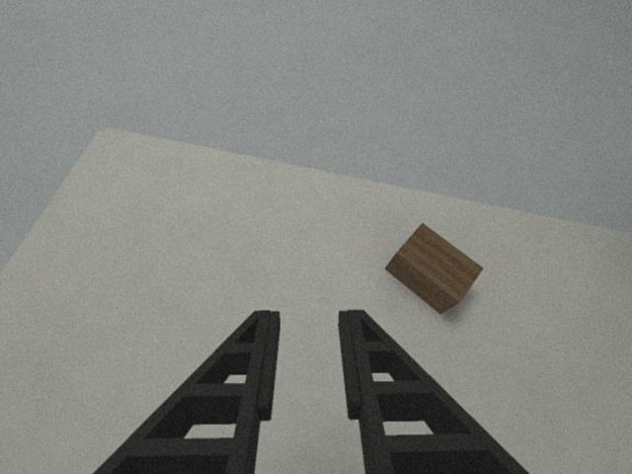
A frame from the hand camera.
The surface at (113, 122) is how far from the block at (434, 269) (cm)?
=> Around 27.0 cm
Estimate how far from the lens the block at (434, 269) is. Give it in cm.
=> Around 20.0 cm
Of the surface at (404, 6) and the surface at (421, 270), which sits deeper in the scene?
=> The surface at (404, 6)
Distance from camera to the surface at (550, 214): does it exceed 60 cm? (Y/N)
=> N
what is distance of the surface at (113, 122) to the camera
Give it in cm.
=> Around 26.6 cm
What is the distance between the camera and the surface at (0, 259) (cm)?
=> Around 20.7 cm
From this vantage point, how far off is the surface at (399, 144) (cm)?
=> Around 28.4 cm
What's the camera's distance to the surface at (587, 126) (cm)?
=> Around 31.8 cm
